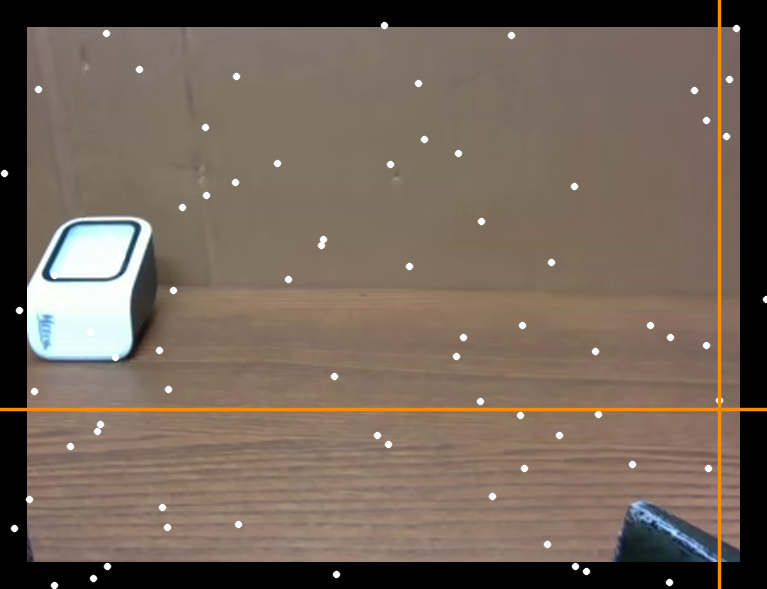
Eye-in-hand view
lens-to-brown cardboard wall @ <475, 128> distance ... 58.3 centimeters
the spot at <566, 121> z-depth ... 58.2 centimeters
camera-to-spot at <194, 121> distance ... 57.5 centimeters
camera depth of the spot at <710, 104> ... 57.9 centimeters
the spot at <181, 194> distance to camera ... 60.5 centimeters
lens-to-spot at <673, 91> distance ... 57.3 centimeters
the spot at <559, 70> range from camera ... 56.4 centimeters
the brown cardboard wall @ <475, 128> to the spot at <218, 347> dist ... 31.0 centimeters
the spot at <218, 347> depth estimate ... 51.3 centimeters
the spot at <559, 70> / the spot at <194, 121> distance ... 33.9 centimeters
